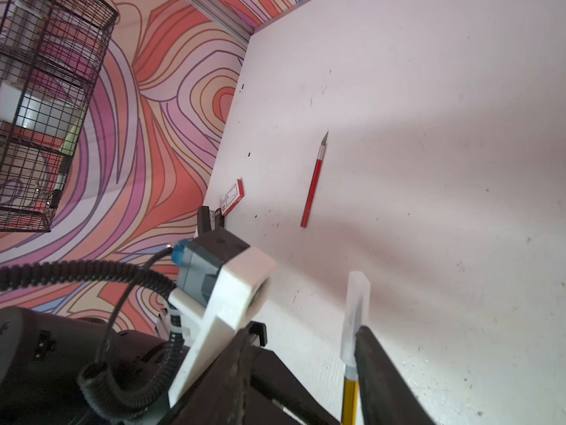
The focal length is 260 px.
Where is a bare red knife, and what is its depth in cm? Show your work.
Pixel: (323, 146)
Opposite edges: (302, 227), (326, 133)
Size in pixels = sqrt((326 - 302)^2 + (227 - 133)^2) = 97 px
Physical size: about 13.6 cm
Depth = focal length * physical size / size in pixels = 260 * 13.6 / 97 = 36.5 cm
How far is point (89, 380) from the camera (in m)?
0.13
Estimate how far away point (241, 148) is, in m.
0.56
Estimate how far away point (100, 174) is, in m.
0.55
